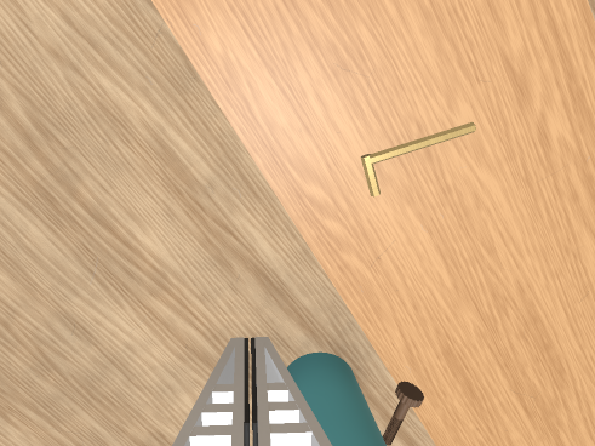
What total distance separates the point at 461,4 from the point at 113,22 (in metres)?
0.192

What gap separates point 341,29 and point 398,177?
9.4 cm

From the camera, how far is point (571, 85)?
10.25 inches

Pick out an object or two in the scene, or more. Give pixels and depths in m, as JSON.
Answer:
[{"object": "bolt", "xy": [407, 399], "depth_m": 0.315}, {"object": "cup", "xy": [347, 422], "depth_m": 0.251}, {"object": "hex key", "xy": [406, 149], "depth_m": 0.261}]

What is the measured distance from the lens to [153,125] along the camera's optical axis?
0.822 feet

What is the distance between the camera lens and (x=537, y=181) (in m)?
0.281

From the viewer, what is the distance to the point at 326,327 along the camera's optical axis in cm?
31.1

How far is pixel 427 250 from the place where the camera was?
0.293m

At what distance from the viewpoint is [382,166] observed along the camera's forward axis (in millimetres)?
270

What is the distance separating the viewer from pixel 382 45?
0.800ft

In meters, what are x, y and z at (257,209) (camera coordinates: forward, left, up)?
(0.275, 0.026, 0.009)

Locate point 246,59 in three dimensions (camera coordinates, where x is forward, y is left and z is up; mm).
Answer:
(241, 29, 93)

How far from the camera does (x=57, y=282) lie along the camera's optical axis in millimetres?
284
